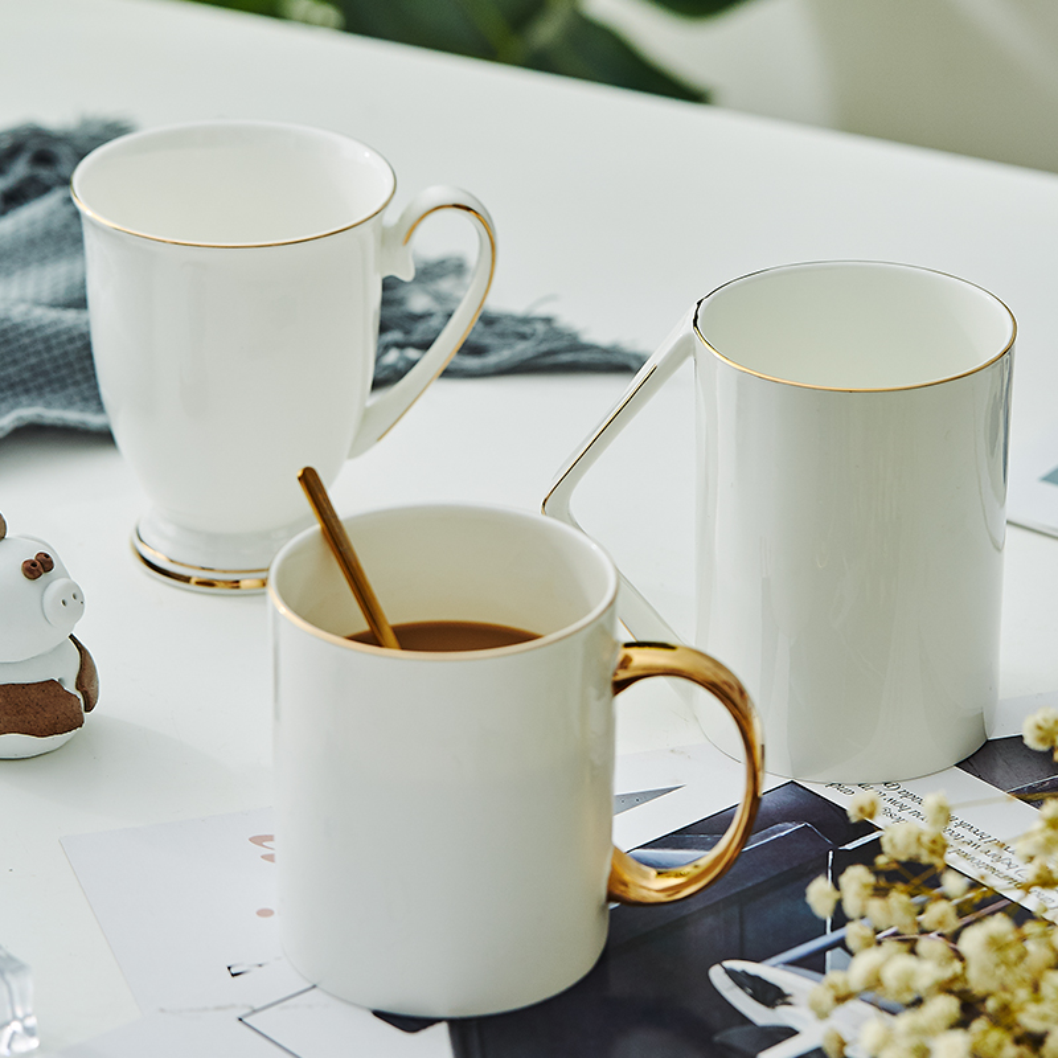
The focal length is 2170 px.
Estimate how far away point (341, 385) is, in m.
0.641
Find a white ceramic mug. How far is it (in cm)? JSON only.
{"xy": [845, 508], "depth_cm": 52.8}
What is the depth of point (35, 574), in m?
0.548
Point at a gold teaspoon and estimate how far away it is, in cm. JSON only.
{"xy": [347, 557], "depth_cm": 49.0}
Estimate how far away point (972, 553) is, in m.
0.543
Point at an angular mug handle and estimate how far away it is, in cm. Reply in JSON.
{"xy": [603, 439], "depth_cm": 57.3}
